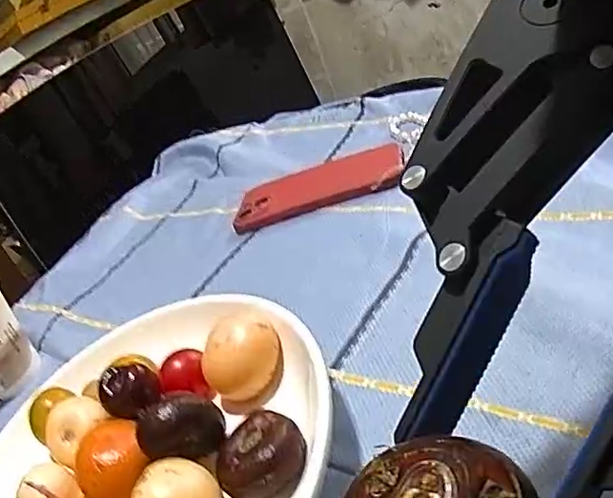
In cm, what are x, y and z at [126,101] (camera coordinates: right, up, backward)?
(-45.2, 37.7, -138.0)

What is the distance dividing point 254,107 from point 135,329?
140.5 centimetres

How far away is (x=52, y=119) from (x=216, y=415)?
1197 millimetres

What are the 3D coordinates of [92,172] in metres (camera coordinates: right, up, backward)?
(-0.504, 0.200, -1.317)

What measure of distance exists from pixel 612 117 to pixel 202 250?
411 mm

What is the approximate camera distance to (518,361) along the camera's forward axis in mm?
252

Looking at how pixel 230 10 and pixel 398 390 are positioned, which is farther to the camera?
pixel 230 10

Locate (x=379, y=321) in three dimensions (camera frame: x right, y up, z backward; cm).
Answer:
(4.0, -4.0, -32.0)

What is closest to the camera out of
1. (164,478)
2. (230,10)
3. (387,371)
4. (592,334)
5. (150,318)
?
(164,478)

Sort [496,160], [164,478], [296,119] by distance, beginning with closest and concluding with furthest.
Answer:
[496,160], [164,478], [296,119]

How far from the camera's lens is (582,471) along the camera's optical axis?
93mm

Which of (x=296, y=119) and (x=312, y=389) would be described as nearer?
(x=312, y=389)

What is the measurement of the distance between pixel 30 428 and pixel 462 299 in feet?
1.045

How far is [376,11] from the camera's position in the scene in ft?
5.486

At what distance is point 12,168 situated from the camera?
3.863 ft

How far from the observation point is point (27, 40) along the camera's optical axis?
4.238 ft

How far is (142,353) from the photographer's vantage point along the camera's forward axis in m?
0.358

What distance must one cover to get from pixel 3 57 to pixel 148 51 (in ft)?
1.233

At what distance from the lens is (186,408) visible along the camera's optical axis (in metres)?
0.238

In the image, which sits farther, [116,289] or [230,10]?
[230,10]

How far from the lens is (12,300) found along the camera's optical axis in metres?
1.236

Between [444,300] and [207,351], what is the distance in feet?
0.589

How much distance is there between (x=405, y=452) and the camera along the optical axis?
0.113 metres
